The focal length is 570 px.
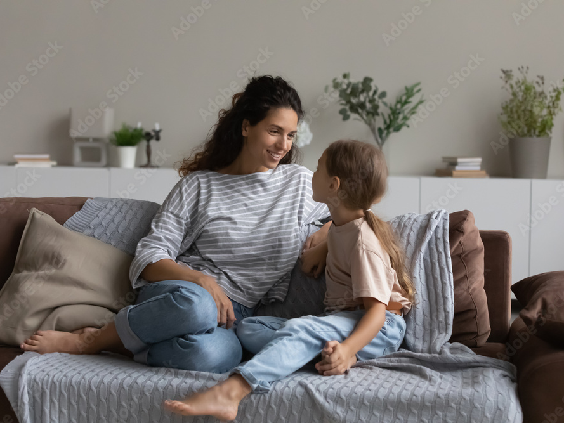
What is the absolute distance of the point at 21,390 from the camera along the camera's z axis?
143cm

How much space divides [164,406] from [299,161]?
1191mm

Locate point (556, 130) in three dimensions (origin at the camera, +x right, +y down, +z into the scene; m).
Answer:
(1.83, -0.54, 3.86)

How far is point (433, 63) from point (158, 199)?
2064 mm

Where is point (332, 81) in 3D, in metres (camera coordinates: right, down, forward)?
(0.35, -0.90, 3.98)

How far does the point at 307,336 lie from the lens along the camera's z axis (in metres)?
1.47

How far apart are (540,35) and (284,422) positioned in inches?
135

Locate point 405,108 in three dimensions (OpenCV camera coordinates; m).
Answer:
(0.84, -0.71, 3.93)

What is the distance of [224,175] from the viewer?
77.7 inches

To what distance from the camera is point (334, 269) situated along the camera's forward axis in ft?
5.56

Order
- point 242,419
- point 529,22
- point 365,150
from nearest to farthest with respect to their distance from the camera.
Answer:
point 242,419, point 365,150, point 529,22

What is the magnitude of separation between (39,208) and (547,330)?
164cm

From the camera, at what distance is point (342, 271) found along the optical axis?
1.67 meters

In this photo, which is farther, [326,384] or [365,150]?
[365,150]

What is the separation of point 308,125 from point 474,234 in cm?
233

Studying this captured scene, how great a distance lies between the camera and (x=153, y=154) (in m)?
4.11

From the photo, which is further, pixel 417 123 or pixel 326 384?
pixel 417 123

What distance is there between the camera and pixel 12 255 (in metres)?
1.90

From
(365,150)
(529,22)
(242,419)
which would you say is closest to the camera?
(242,419)

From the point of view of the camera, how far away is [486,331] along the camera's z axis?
1.70 metres

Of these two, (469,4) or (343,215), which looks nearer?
(343,215)

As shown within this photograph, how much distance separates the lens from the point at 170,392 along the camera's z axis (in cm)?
140

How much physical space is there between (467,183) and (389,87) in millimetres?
876
